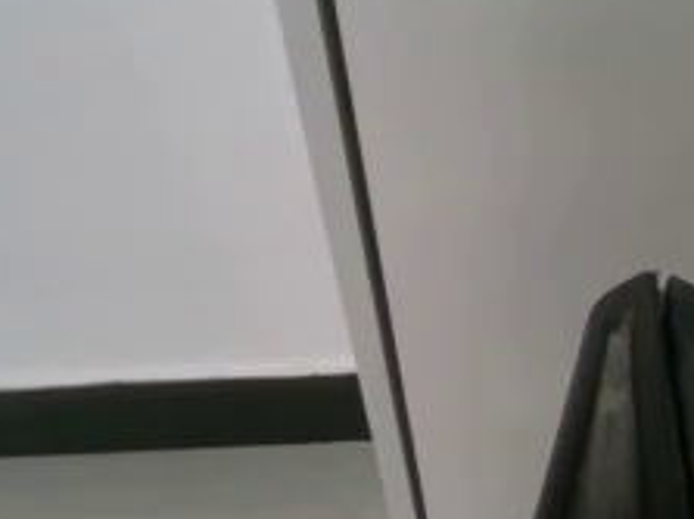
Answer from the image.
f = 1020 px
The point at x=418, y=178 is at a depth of 241 millimeters.
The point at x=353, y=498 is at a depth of 703 millimeters.
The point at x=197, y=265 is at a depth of 650 millimeters.
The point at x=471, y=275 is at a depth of 260 millimeters.
